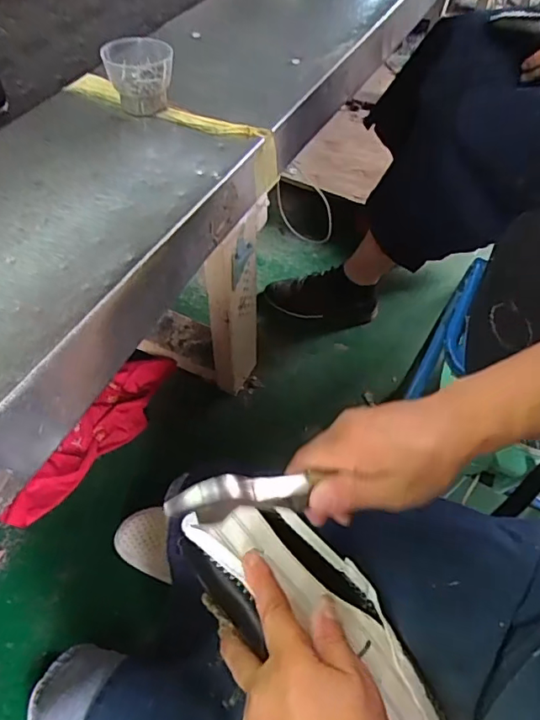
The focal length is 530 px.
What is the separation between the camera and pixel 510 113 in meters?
0.84

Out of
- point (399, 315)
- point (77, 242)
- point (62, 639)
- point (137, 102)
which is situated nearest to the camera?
point (77, 242)

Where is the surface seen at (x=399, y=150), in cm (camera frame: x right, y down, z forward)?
(24.8, -39.9, 100.6)

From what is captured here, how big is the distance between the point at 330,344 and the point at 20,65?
794 millimetres

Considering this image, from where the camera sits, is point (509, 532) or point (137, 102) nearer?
point (509, 532)

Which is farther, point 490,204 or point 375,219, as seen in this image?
point 375,219

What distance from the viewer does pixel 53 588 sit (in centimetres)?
91.9

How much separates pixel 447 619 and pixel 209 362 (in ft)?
2.60

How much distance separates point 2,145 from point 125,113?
0.12 meters

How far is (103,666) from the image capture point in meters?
0.40

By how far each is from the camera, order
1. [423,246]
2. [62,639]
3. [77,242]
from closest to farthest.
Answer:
[77,242], [62,639], [423,246]

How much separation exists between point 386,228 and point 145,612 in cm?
84.9

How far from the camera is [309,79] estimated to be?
59.0 cm

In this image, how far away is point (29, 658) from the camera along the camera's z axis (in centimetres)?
85.4

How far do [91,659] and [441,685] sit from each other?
0.859 feet

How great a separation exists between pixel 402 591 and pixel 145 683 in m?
0.20

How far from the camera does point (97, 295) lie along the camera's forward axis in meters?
0.37

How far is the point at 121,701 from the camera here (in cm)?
37.0

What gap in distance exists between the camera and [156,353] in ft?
3.67

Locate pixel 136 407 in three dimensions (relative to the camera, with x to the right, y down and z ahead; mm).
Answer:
(-273, 97, 1079)

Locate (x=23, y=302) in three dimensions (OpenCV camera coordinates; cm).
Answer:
(-17.3, -4.0, 37.0)

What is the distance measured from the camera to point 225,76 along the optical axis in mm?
617

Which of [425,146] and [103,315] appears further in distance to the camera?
[425,146]
